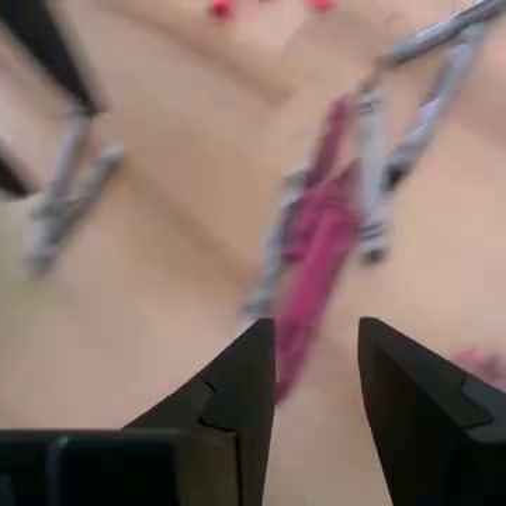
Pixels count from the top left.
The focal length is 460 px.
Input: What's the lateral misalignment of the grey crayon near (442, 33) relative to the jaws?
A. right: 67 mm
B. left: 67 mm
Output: A
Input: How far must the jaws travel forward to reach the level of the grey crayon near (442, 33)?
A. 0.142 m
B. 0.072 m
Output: A
